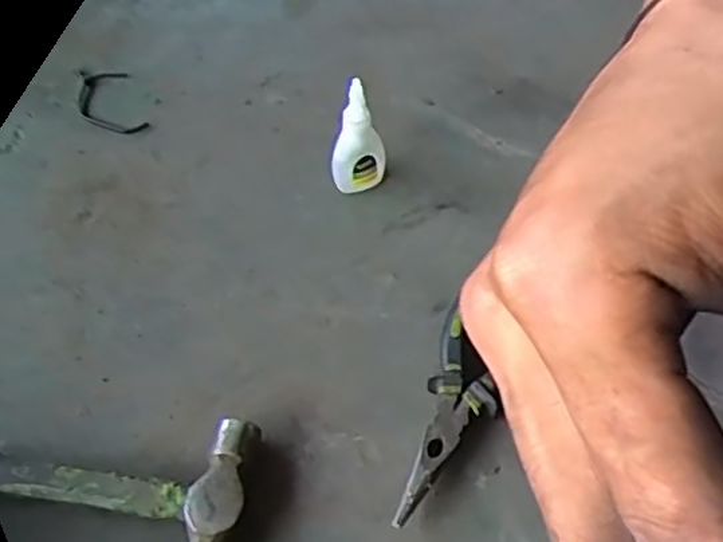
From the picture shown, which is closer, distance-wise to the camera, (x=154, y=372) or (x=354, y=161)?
(x=154, y=372)

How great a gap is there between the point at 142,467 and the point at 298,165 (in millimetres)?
221

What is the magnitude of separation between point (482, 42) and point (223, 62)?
198 mm

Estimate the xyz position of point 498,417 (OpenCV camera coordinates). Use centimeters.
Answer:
(7.2, 7.8, 40.9)

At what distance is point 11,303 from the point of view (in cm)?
46.3

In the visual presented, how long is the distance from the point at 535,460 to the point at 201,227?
37.7 centimetres

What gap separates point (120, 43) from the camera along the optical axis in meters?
0.589

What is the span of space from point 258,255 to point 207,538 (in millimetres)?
183

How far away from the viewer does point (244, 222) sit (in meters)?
0.497

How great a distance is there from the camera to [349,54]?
584mm

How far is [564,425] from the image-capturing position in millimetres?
143

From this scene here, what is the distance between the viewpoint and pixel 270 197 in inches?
20.04

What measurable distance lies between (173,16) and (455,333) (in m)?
0.350

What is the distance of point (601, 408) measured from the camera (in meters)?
0.124

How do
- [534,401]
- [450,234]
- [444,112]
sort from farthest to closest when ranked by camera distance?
[444,112], [450,234], [534,401]

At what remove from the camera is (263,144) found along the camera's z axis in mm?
538

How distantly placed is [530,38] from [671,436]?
0.532 meters

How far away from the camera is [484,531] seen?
38.0 cm

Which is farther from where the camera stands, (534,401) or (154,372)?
(154,372)

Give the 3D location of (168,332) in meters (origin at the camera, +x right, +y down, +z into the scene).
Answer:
(-0.113, 0.036, 0.453)

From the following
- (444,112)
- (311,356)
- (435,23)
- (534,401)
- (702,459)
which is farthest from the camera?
(435,23)

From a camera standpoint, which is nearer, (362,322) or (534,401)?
(534,401)

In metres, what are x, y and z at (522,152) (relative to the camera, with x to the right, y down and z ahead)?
(0.110, -0.081, 0.529)
